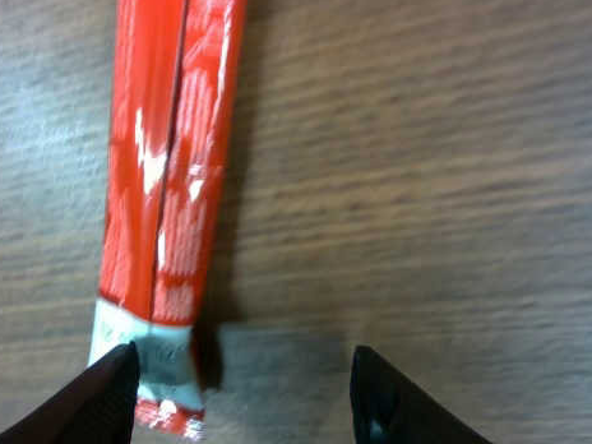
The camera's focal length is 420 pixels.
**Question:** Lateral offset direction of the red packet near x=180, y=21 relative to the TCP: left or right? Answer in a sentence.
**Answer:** Compared with the jaws, the red packet near x=180, y=21 is off to the left.

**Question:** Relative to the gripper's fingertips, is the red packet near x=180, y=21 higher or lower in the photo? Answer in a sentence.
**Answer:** The red packet near x=180, y=21 is higher in the photo.

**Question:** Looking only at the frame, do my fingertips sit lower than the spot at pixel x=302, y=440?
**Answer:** No.

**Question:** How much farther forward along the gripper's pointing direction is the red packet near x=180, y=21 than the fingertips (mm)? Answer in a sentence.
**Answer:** Along the tool axis, the red packet near x=180, y=21 sits beyond the tool tip by 18 millimetres.

